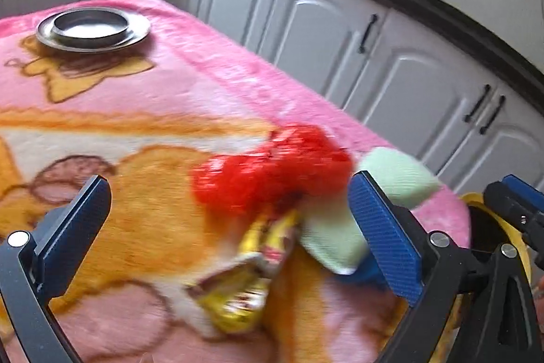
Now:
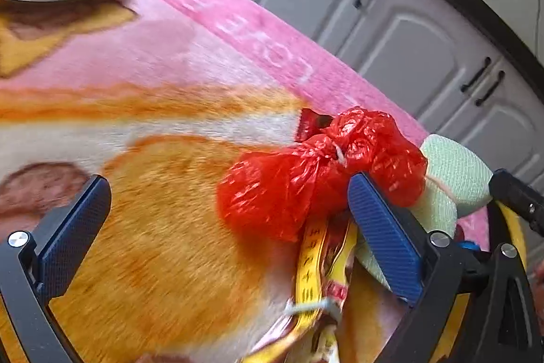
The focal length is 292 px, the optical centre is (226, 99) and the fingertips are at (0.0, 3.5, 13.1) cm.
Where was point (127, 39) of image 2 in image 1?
[145, 82]
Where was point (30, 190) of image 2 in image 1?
[69, 170]
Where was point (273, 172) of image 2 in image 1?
[229, 165]
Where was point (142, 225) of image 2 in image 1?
[139, 196]
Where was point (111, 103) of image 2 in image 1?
[129, 123]
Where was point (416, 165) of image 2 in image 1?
[339, 163]
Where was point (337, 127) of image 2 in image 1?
[278, 136]
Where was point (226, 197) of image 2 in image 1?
[196, 180]
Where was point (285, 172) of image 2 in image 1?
[237, 166]
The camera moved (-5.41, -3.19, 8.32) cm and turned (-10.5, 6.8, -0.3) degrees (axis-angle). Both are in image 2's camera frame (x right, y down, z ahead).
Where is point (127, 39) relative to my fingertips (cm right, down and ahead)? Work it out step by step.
Match in image 1: (145, 82)
Lens distortion: too large to triangulate
Depth by eye ~ 26.1 cm
Right of the camera ~ -9.3 cm
Down from the camera ~ -5.7 cm
From the fingertips = (right, down, depth) - fingertips = (-9.3, -5.7, 26.1) - (0.0, 3.5, 13.1) = (-9.3, -9.2, 13.0) cm
Is that point where the fingertips would close? no
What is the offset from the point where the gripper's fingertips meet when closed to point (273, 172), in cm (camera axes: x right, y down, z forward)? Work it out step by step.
Match in image 1: (229, 165)
Lens distortion: small
Corrected for the turn = (229, 165) rotated by (10.5, -6.8, 0.3) degrees = (194, 110)
Disparity in x = 194 - 273 = -79 px
Pixels from centre = 194 - 226 = -32 px
Depth = (focal length * move right - pixels from centre * move ahead) / disparity = (292 * (-5.41) - (-32) * 8.32) / (-79) = (-1579.72 - (-266.24)) / (-79) = -1313.48 / (-79) = 16.6 cm
Right of the camera = (x - centre x) * depth / focal length = (273 - 226) * 16.6 / 292 = 2.7 cm
Down from the camera = (y - centre y) * depth / focal length = (172 - 99) * 16.6 / 292 = 4.2 cm
From the fingertips = (right, down, depth) - fingertips = (2.7, 4.2, 16.6) - (0.0, 3.5, 13.1) = (2.7, 0.7, 3.5) cm
Is that point where the fingertips would close? no
